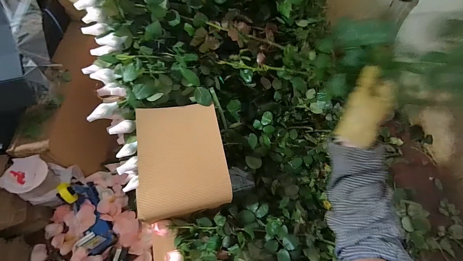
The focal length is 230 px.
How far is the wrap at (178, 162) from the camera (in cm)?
58.5
